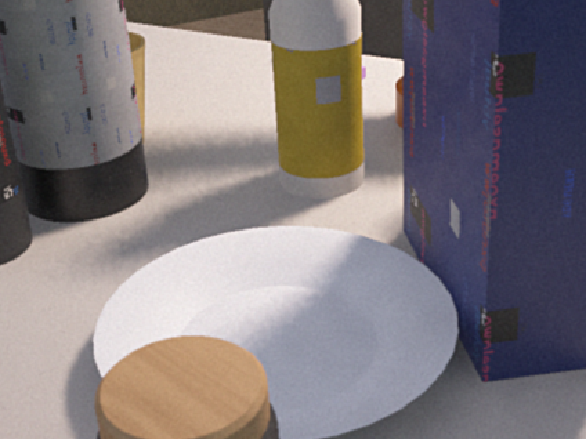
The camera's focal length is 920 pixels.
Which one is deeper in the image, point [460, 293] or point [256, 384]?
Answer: point [460, 293]
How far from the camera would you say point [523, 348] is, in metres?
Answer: 0.44
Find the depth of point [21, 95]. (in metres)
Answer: 0.56
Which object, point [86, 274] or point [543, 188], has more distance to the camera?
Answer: point [86, 274]
